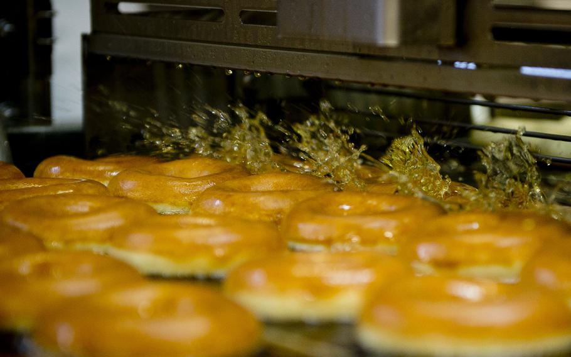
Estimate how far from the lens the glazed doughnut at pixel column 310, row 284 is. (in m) 0.60 m.
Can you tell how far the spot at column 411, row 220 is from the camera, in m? 0.68 m.
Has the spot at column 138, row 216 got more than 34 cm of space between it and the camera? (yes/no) Yes.
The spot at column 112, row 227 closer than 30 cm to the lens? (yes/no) No.
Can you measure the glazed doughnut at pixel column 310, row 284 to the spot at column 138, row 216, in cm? 14 cm.
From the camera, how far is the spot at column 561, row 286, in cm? 59 cm.
